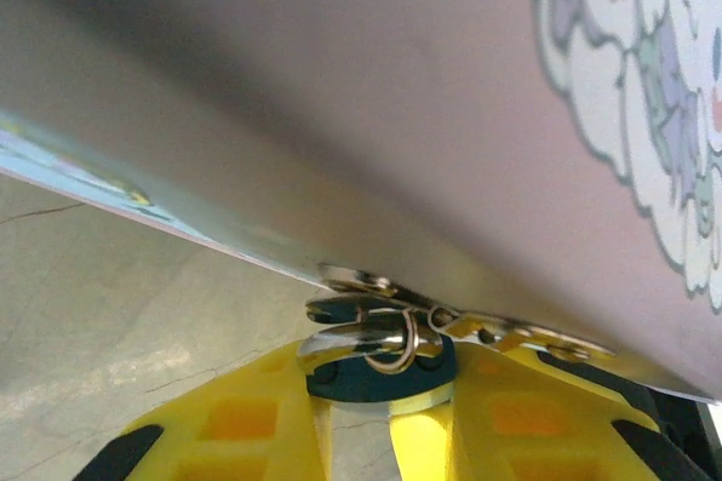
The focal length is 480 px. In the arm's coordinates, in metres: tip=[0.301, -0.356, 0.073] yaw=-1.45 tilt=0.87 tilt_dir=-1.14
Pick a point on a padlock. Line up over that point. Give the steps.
Padlock: pixel (378, 338)
Going straight down, the gripper lands at: (240, 299)
Gap right in the image ~ -0.013 m, ignoring height (the point only appears right of the landing spot because of the viewpoint)
Gap up in the image ~ 0.017 m, ignoring height (the point only appears below the landing spot because of the viewpoint)
Image right, in the arm's axes = (cos(yaw), sin(yaw)) = (cos(-1.45), sin(-1.45)) = (0.121, -0.993)
Image up, in the arm's axes = (-sin(yaw), cos(yaw)) = (0.993, 0.121)
Move = gap right * image right + gap up * image up = -0.013 * (0.121, -0.993) + 0.017 * (0.993, 0.121) = (0.015, 0.015) m
Target = tip + move = (0.301, -0.356) + (0.015, 0.015) = (0.316, -0.341) m
Distance to move = sqrt(0.015**2 + 0.015**2) = 0.021 m
Lined up already (within 0.02 m)? 0.021 >= 0.02, so no
